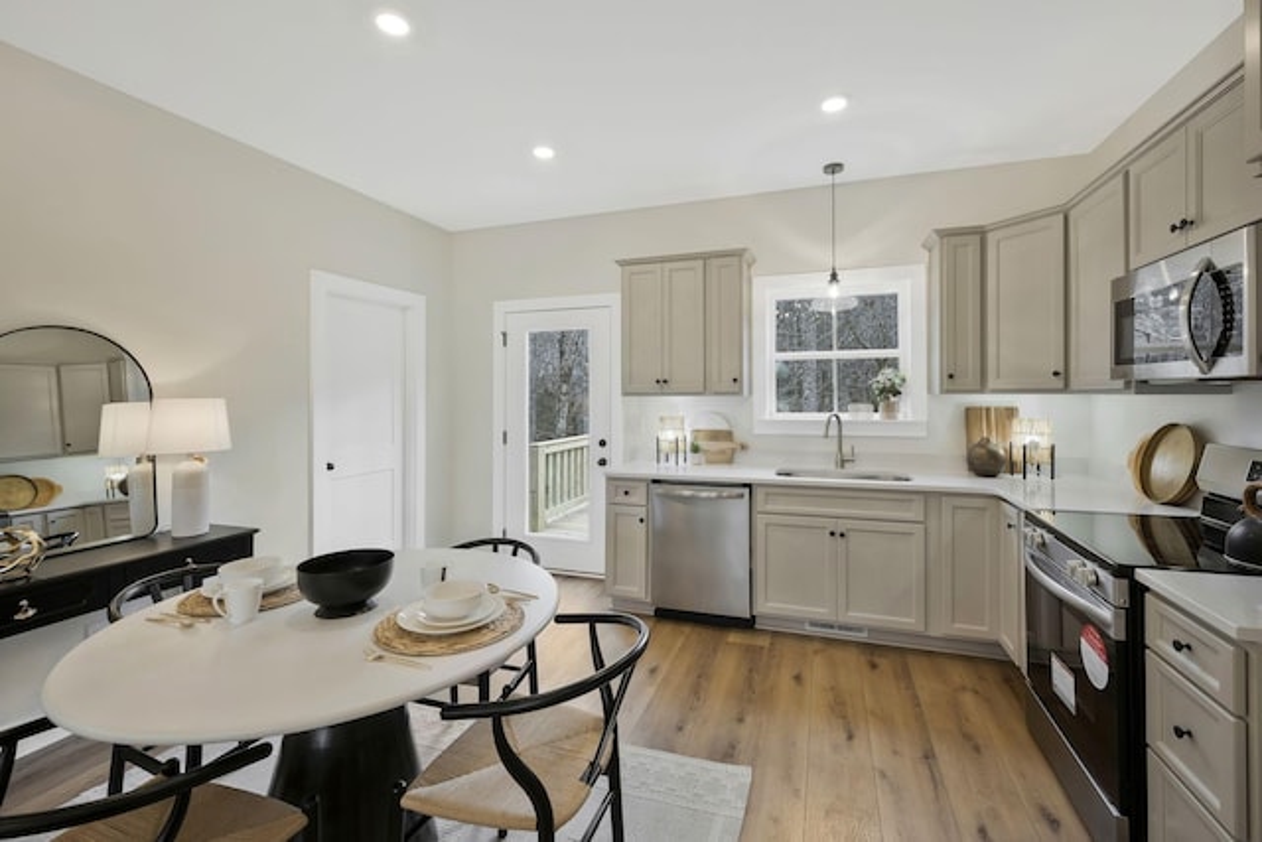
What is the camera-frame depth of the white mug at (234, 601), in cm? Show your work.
Opposite edges: (211, 597), (262, 597)
Actual size across the line of sight ≈ 13.2 cm
Apparent size = 262 − 211 = 51 px
Focal length ≈ 560 px
Depth = focal length × actual size / apparent size = 560 × 13.2 / 51 = 144.9 cm
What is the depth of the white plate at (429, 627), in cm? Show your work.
Opposite edges: (395, 623), (506, 610)
Actual size across the line of sight ≈ 28.2 cm
Apparent size = √((506 − 395)² + (623 − 610)²) = 112 px
Depth = focal length × actual size / apparent size = 560 × 28.2 / 112 = 141.0 cm
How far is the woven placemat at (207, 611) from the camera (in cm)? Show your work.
Opposite edges: (176, 606), (301, 600)
Actual size across the line of sight ≈ 36.0 cm
Apparent size = √((301 − 176)² + (606 − 600)²) = 125 px
Depth = focal length × actual size / apparent size = 560 × 36.0 / 125 = 161.3 cm
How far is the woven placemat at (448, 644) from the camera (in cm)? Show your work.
Opposite edges: (372, 640), (521, 625)
Actual size across the line of sight ≈ 36.3 cm
Apparent size = √((521 − 372)² + (640 − 625)²) = 150 px
Depth = focal length × actual size / apparent size = 560 × 36.3 / 150 = 135.5 cm
